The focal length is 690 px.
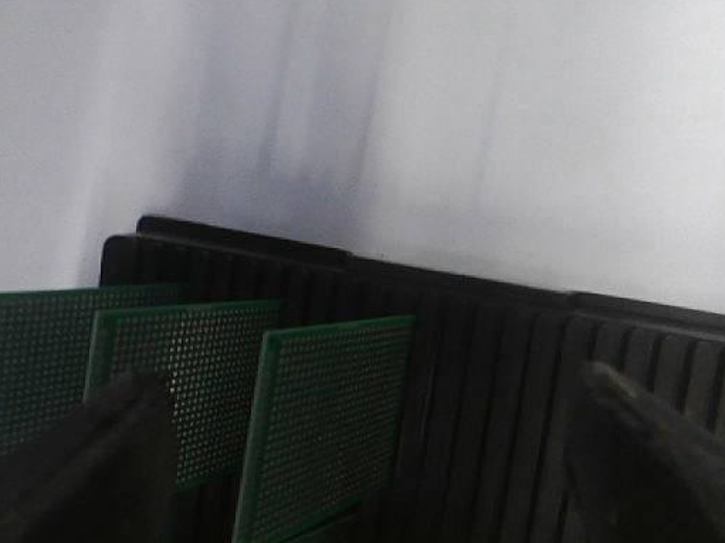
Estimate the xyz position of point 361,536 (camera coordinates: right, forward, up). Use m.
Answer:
(-0.001, 0.243, -0.091)

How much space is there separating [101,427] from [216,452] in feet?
0.478

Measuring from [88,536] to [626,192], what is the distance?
0.223m

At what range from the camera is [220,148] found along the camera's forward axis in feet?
0.953

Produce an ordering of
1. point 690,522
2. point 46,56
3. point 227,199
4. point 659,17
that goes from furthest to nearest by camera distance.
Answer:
point 46,56 > point 227,199 > point 659,17 > point 690,522

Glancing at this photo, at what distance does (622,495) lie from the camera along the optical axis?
0.094 meters

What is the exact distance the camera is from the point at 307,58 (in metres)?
0.284

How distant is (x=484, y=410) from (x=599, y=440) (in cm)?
13.4

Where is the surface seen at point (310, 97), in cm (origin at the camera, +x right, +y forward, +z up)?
(-2.2, 28.3, 7.1)

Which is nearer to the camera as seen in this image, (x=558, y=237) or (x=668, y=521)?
(x=668, y=521)

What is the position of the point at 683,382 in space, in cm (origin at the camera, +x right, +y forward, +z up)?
(9.9, 21.7, -3.4)

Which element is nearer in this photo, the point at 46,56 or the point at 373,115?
the point at 373,115

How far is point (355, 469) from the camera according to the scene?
0.736 feet

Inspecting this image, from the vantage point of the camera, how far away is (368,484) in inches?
9.12

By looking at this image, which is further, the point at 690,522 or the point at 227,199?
the point at 227,199

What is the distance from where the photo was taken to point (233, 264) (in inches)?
9.85

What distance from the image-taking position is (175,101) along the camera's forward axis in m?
0.296

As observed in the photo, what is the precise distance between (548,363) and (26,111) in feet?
0.813

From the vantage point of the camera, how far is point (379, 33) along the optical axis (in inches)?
10.95

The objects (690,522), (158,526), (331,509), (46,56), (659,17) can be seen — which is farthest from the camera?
(46,56)

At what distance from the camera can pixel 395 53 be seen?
27.7 centimetres

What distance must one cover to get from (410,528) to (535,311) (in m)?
0.085

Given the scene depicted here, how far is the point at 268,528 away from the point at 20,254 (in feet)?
0.619
